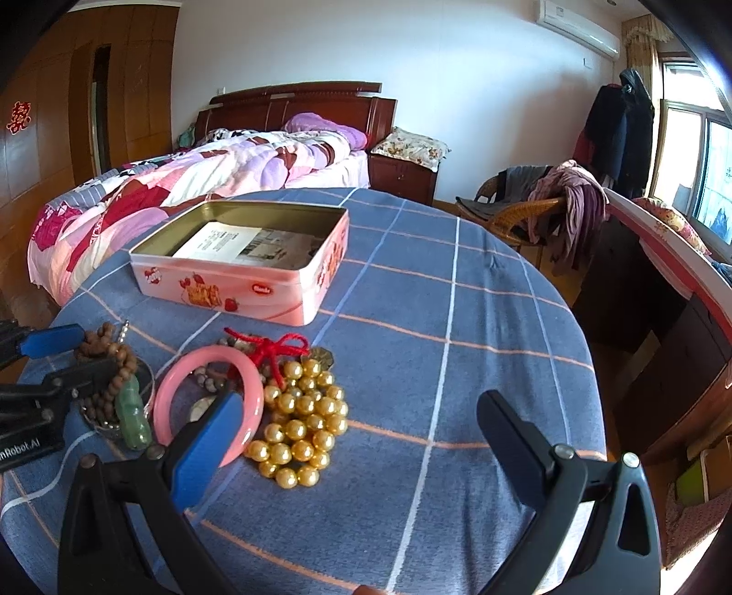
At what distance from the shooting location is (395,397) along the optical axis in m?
0.166

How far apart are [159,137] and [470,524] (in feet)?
12.681

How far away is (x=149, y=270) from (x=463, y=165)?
240.0cm

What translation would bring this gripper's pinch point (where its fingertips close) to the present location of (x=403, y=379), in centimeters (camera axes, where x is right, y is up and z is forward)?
(2.9, -0.7, 4.9)

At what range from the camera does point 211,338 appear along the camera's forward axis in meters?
0.192

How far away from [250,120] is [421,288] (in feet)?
8.696

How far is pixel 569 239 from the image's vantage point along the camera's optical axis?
757 mm

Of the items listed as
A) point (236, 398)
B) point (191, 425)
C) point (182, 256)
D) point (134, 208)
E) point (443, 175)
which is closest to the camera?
point (191, 425)

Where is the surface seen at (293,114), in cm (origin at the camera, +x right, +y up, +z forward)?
(-54.2, 167.4, 190.0)

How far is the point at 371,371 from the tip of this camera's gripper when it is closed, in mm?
53

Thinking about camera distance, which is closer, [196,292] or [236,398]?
[236,398]

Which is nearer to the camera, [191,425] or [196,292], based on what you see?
[191,425]

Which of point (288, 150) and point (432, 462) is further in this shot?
point (288, 150)

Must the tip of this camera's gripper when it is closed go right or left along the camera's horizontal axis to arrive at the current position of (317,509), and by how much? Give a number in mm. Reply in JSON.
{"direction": "left", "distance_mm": 19}

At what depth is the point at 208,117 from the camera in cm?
203.5

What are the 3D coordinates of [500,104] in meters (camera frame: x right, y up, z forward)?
(1.137, 1.655, 1.549)

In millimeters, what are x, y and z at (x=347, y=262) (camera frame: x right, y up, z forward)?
(-10, 52, 290)

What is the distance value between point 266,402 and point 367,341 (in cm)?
8.9

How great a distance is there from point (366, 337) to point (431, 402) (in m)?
0.070

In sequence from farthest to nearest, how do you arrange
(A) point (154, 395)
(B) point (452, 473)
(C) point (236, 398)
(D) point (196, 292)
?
(D) point (196, 292), (A) point (154, 395), (B) point (452, 473), (C) point (236, 398)

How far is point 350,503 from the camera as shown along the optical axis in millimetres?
110

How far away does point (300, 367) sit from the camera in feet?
0.519

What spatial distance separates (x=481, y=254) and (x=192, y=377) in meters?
0.330

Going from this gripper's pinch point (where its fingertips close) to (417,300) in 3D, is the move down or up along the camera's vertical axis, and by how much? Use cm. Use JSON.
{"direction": "up", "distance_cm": 4.8}

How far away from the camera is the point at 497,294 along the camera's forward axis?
26.0cm

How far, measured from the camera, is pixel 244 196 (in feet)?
1.388

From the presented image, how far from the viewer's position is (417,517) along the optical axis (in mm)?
101
